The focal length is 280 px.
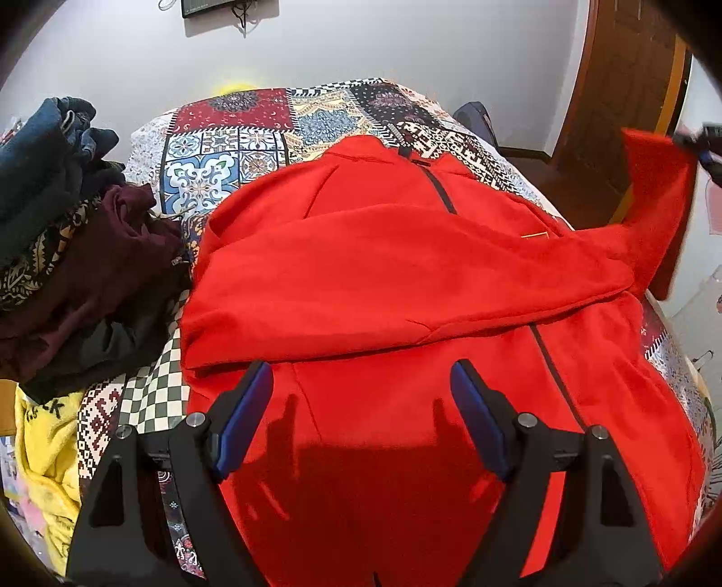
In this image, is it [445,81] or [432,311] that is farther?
[445,81]

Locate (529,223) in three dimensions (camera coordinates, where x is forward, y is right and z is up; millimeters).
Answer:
(297, 214, 87)

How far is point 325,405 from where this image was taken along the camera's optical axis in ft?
0.490

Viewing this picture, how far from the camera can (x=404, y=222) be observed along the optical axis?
0.767ft

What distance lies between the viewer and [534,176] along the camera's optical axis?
144.9cm

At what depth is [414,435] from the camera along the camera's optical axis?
0.450ft

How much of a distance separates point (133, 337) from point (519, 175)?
648mm

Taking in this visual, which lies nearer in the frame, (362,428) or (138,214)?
(362,428)

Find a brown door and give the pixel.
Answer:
(632, 90)

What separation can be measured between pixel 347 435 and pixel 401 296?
9.9cm

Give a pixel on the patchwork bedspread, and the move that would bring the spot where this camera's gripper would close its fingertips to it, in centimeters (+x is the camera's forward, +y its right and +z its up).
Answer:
(225,149), offset (23.8, -21.9, 26.7)

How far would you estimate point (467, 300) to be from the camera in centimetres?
19.1

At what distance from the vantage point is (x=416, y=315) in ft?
0.586

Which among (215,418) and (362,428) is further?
(362,428)

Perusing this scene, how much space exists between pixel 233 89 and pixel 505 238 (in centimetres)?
127.9

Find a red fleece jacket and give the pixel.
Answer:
[406,280]

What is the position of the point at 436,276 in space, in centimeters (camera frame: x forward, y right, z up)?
(21.3, 6.0, 1.3)

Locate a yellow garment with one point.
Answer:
(45,451)

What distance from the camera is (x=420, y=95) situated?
58.2 centimetres

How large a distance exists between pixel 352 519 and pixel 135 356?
0.234 meters

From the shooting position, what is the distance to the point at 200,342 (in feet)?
0.558
